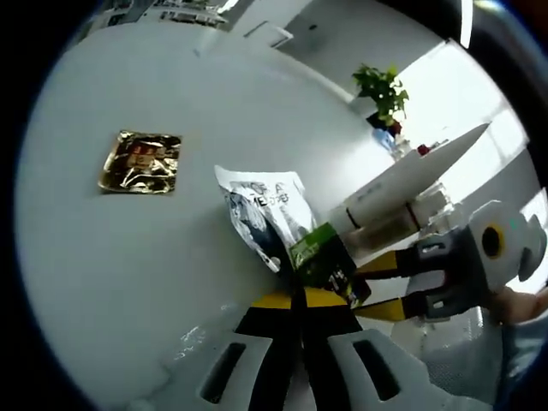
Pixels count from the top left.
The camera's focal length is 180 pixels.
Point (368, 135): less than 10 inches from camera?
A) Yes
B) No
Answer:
B)
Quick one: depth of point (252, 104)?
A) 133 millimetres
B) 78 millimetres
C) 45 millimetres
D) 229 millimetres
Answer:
D)
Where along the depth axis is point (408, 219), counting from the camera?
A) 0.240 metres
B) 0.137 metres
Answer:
B)
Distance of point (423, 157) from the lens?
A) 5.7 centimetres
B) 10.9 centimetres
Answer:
B)
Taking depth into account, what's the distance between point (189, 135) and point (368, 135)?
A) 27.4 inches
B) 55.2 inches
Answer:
A)
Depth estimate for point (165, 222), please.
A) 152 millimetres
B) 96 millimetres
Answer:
B)
